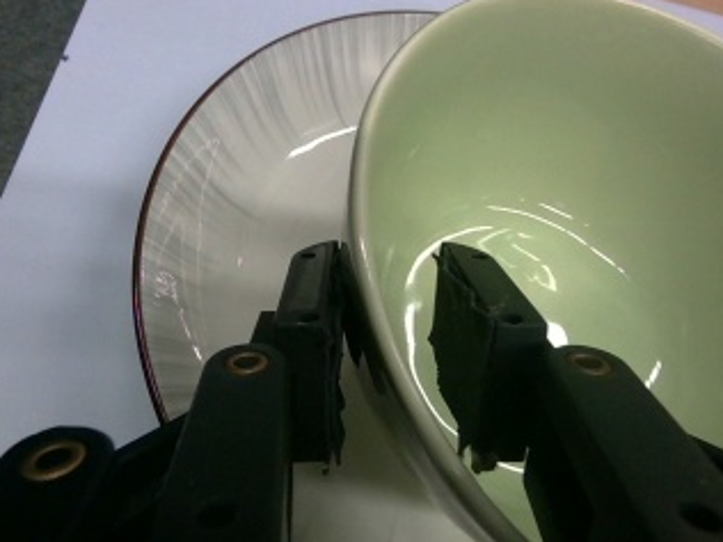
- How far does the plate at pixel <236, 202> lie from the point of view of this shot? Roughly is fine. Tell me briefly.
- Close to 13 cm.
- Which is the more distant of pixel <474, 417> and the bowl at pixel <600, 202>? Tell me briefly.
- I think the bowl at pixel <600, 202>.
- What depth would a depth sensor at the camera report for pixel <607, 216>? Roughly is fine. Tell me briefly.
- It's 16 cm away.
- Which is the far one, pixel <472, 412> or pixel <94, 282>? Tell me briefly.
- Pixel <94, 282>, by depth.
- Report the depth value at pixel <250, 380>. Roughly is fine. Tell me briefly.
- About 6 cm from the camera.
